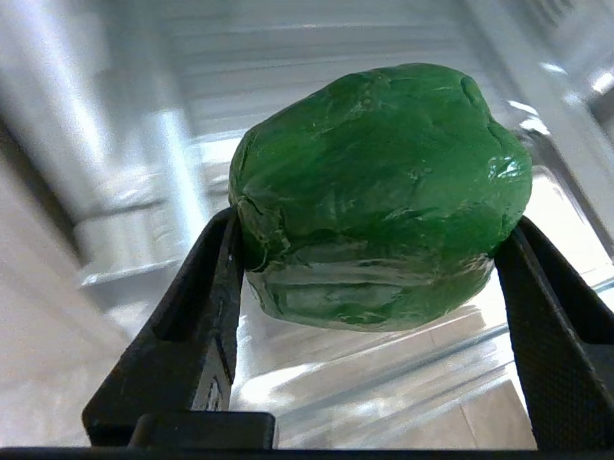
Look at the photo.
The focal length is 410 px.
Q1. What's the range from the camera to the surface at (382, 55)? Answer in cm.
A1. Approximately 45.0 cm.

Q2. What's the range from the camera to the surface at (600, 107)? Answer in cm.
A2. Approximately 42.3 cm.

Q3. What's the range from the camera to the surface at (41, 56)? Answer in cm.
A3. Approximately 29.4 cm.

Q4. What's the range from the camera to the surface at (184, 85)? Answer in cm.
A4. Approximately 41.8 cm.

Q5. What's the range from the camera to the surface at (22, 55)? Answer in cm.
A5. Approximately 28.5 cm.

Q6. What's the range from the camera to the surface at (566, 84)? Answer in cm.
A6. Approximately 43.7 cm.

